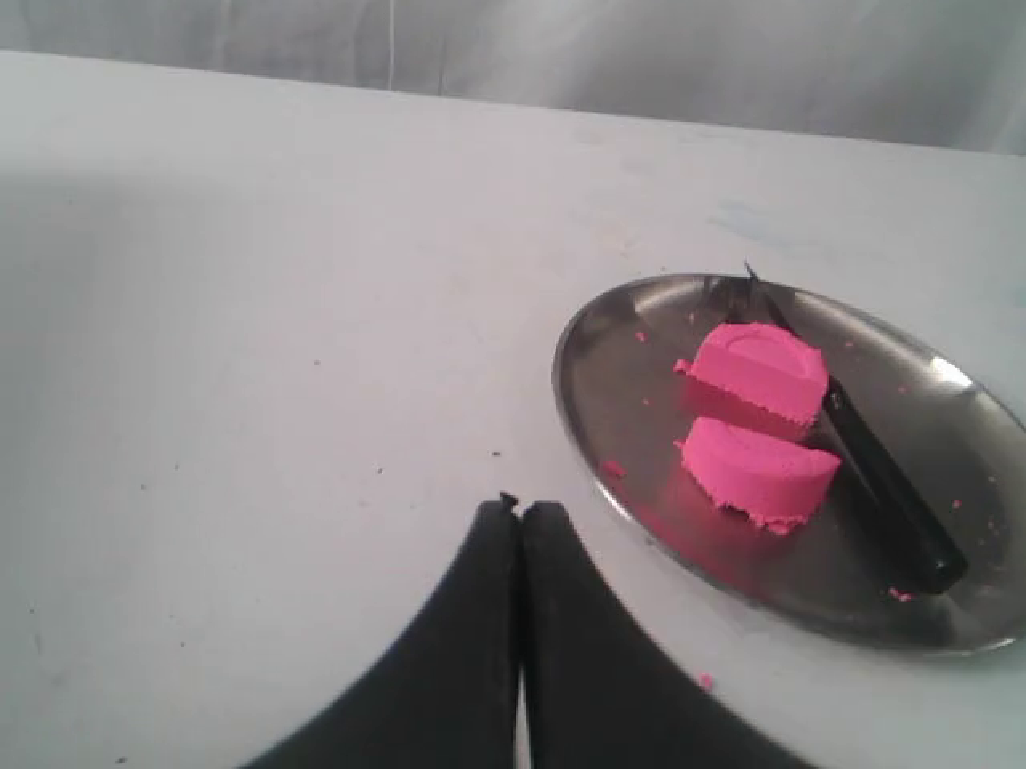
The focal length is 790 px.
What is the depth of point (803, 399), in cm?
41.1
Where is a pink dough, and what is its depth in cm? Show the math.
Pixel: (775, 479)
Endpoints: (744, 512), (766, 437)
Size in the image = √((766 − 744)² + (512 − 437)²) = 78 px
Actual size ≈ 3.6 cm
Depth = focal length × actual size / size in the image = 790 × 3.6 / 78 = 36.5 cm
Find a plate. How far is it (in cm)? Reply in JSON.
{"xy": [956, 441], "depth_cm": 43.1}
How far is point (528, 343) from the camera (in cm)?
43.7
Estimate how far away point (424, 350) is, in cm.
41.6
